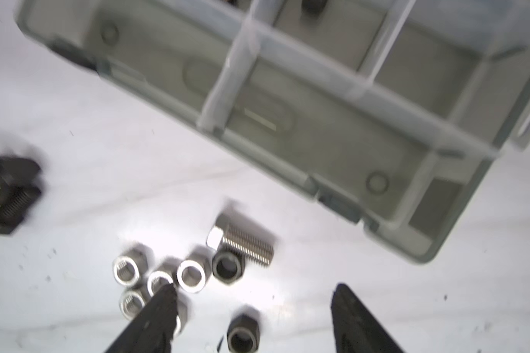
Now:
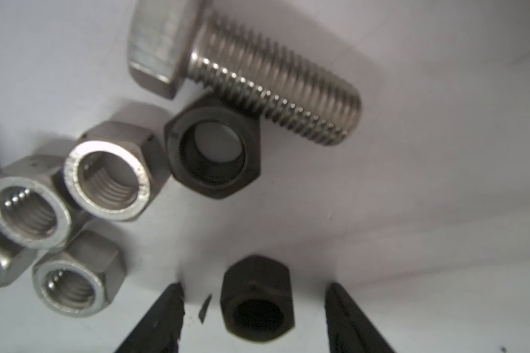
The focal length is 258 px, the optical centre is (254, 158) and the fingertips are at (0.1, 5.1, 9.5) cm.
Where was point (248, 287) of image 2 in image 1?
[237, 325]
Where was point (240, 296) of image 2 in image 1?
[234, 331]
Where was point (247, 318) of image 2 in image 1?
[237, 343]
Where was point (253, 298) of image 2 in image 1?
[239, 331]
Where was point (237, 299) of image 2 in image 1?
[233, 333]
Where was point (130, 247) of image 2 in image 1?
[190, 308]
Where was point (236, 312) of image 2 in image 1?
[232, 339]
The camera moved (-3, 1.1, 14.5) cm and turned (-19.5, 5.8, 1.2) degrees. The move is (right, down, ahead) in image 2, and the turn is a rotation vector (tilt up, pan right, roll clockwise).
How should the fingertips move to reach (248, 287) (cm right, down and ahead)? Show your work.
Same point in image 1: (237, 325)
Lens distortion: small, but non-square pixels can throw off triangulation
Depth ≈ 8.0 cm
Right of the camera ≈ -0.2 cm
Down from the camera ≈ 3.7 cm
Offset = (right, down, depth) - fingertips = (-0.2, 3.7, 8.0) - (0.1, 5.1, 9.5) = (-0.3, -1.4, -1.5) cm
Between the fingers? no
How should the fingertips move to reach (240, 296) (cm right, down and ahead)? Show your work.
Same point in image 1: (234, 331)
Lens distortion: small, but non-square pixels can throw off triangulation
Depth ≈ 8.0 cm
Right of the camera ≈ -0.4 cm
Down from the camera ≈ 4.0 cm
Offset = (right, down, depth) - fingertips = (-0.4, 4.0, 8.0) - (0.1, 5.1, 9.5) = (-0.5, -1.1, -1.5) cm
Between the fingers? maybe
